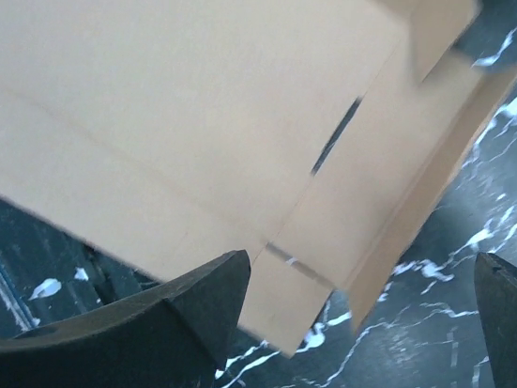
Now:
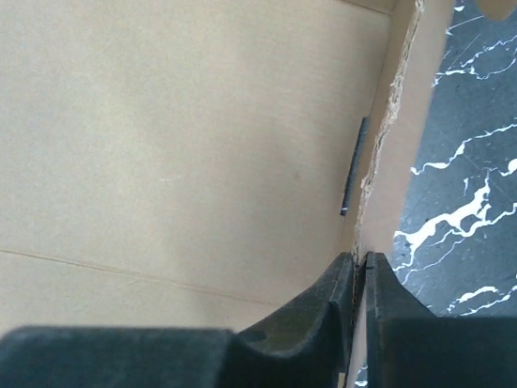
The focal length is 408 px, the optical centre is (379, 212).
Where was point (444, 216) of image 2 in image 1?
[502, 108]
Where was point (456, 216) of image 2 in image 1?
[514, 105]
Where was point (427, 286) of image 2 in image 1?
[497, 177]
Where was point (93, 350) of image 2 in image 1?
on the gripper
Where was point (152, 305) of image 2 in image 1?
[264, 222]
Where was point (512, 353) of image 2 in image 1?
on the gripper
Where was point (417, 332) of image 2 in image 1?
on the gripper
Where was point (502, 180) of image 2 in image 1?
out of view
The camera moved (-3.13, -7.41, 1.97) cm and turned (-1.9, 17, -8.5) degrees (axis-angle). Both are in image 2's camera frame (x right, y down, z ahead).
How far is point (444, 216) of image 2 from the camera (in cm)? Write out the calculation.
In image 1: (502, 108)
Lens distortion: small
With the camera's turn undone = (502, 108) rotated by (1.9, -17, 8.5) degrees = (393, 109)
Disparity in y = 109 - 216 = -107 px
Pixels from centre = 109 - 212 = -103 px
Depth = (focal length · move down - pixels from centre · move ahead) / disparity = (408 · (-7.41) - (-103) · 1.97) / (-107) = (-3023.28 - (-202.91)) / (-107) = -2820.37 / (-107) = 26.4 cm
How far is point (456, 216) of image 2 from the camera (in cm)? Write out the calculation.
In image 1: (514, 105)
Lens distortion: small
With the camera's turn undone = (514, 105) rotated by (1.9, -17, 8.5) degrees = (404, 108)
Disparity in y = 108 - 216 = -108 px
Pixels from centre = 108 - 212 = -104 px
Depth = (focal length · move down - pixels from centre · move ahead) / disparity = (408 · (-7.41) - (-104) · 1.97) / (-108) = (-3023.28 - (-204.88)) / (-108) = -2818.4 / (-108) = 26.1 cm
